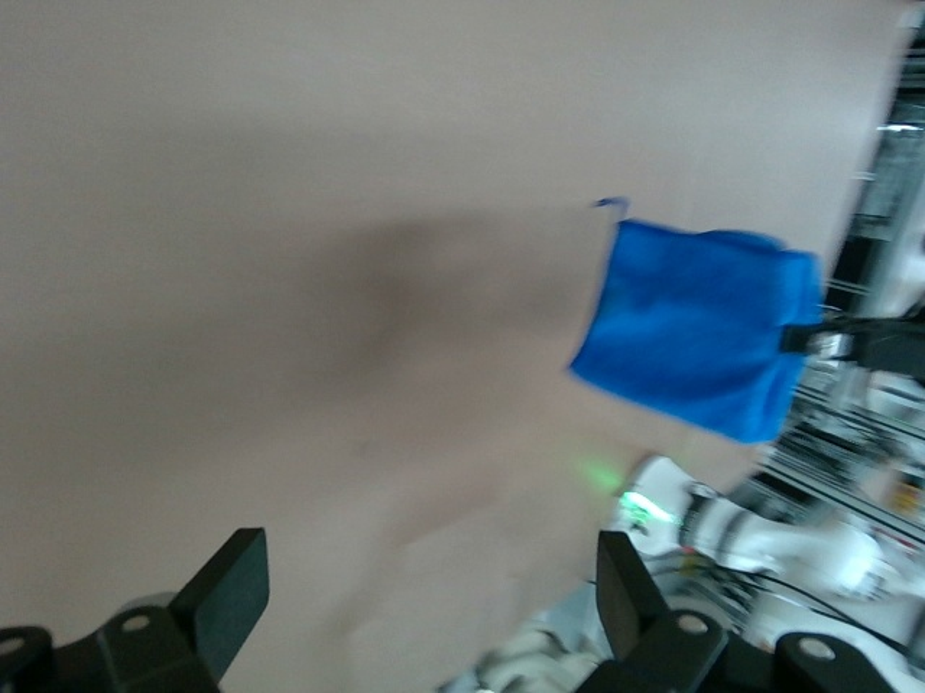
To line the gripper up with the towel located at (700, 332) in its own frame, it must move 54 mm up.
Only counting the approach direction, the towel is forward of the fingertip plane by 278 mm.
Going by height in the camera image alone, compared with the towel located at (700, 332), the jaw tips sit lower.
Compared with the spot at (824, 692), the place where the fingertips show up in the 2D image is higher.
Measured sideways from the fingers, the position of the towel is 192 mm to the right.
